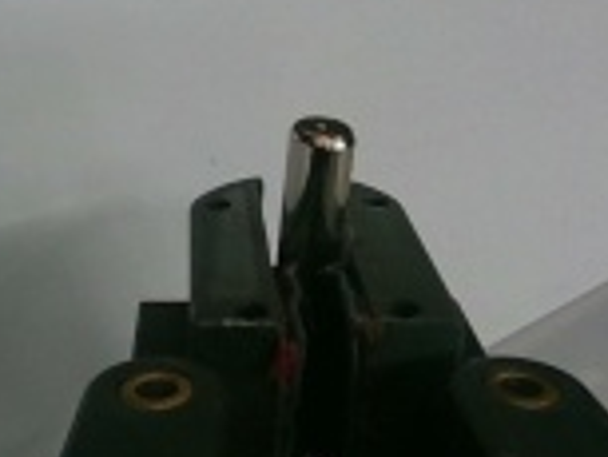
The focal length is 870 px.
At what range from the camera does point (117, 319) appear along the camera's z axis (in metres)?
0.13

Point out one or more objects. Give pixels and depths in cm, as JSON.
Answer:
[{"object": "short metal pin", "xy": [319, 172], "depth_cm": 8.4}]

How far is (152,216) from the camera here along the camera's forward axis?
0.461 feet

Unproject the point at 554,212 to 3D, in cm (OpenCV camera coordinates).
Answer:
(5.4, -0.3, 19.7)

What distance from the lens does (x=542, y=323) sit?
179 millimetres

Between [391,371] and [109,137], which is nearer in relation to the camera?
[391,371]

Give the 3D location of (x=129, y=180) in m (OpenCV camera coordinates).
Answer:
(-0.029, -0.008, 0.141)

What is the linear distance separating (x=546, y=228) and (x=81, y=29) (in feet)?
0.35

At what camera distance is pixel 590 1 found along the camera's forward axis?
0.25 m

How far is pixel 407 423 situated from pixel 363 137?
104mm

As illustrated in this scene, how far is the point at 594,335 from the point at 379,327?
0.397 feet

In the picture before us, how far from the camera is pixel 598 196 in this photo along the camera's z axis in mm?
209

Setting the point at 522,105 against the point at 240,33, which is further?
the point at 522,105

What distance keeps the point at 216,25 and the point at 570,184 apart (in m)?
0.09

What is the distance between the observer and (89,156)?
139mm

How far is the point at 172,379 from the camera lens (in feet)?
0.24

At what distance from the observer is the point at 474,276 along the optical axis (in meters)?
0.17

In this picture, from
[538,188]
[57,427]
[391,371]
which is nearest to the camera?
[391,371]
